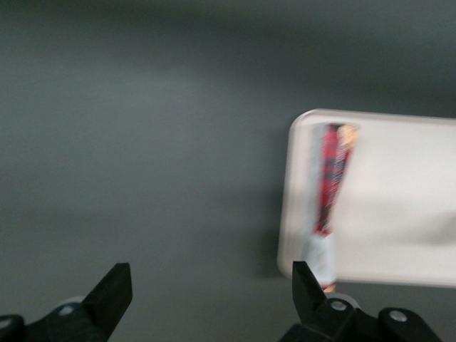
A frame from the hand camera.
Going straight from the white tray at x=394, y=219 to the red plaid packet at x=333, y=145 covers 18.4 cm.
